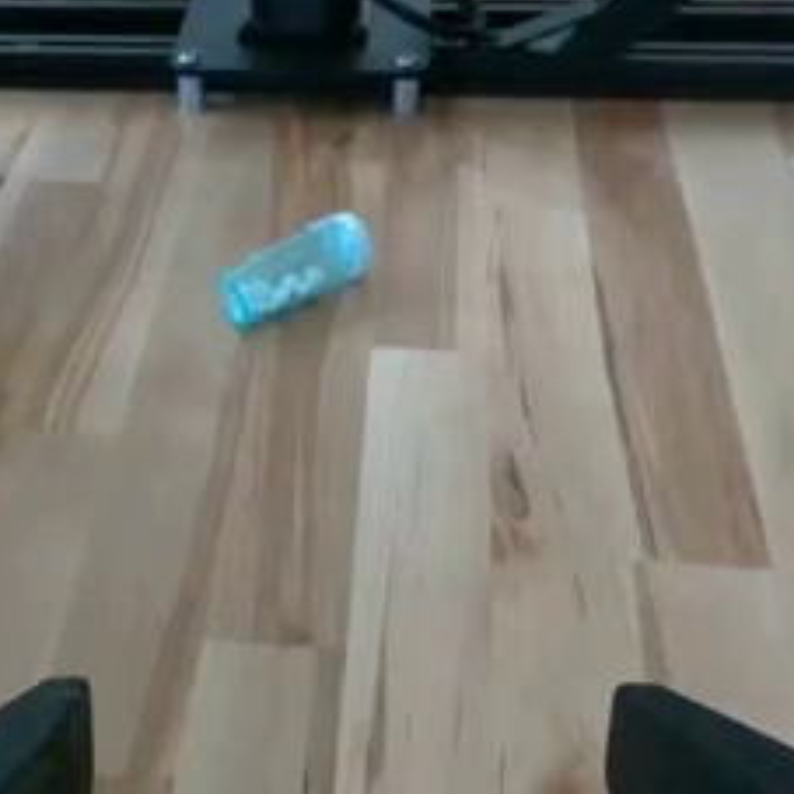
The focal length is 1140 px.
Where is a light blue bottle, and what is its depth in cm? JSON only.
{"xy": [306, 267], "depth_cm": 45.5}
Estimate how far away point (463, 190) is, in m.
0.51
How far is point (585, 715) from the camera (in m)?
0.33
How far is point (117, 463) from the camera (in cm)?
40.3
